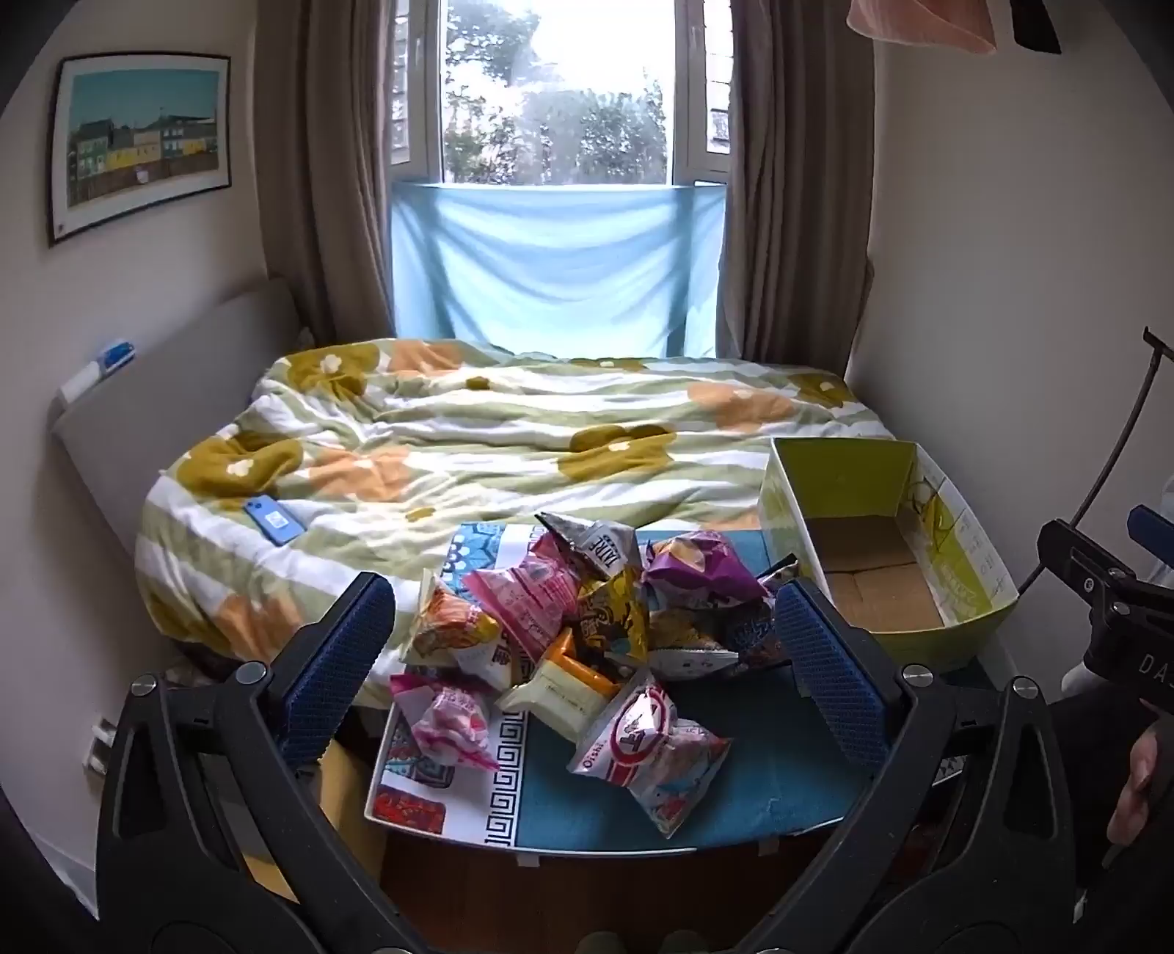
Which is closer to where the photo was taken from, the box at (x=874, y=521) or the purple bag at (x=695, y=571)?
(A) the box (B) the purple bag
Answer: B
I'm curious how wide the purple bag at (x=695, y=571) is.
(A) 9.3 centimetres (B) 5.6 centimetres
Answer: A
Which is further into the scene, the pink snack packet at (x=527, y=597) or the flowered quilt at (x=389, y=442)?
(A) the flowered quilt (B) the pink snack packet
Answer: A
